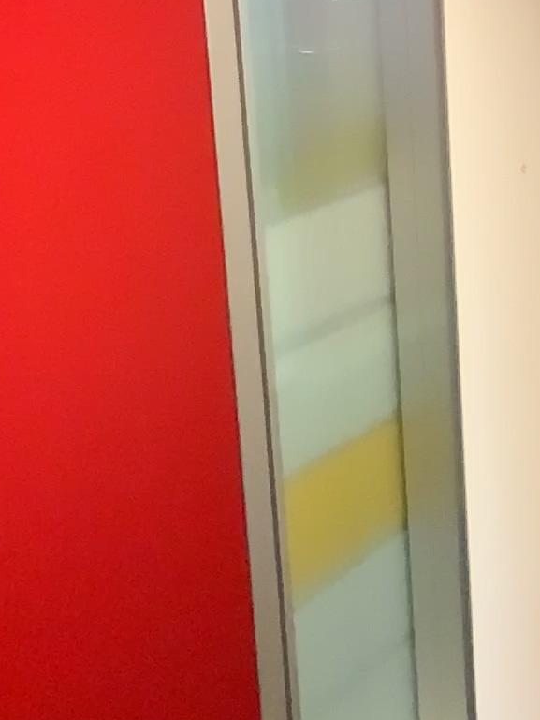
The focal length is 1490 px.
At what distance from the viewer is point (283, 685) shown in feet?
5.96

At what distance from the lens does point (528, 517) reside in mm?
2334

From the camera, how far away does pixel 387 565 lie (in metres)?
2.20

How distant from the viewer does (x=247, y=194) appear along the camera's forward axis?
69.1 inches

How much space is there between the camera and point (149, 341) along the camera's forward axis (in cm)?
155

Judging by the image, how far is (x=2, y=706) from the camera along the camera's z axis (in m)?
1.43

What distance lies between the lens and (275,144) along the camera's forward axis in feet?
6.18

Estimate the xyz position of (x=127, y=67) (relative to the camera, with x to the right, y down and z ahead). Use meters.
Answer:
(-0.14, -0.29, 1.47)

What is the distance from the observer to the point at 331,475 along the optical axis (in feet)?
6.93

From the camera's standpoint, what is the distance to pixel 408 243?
2.11 metres
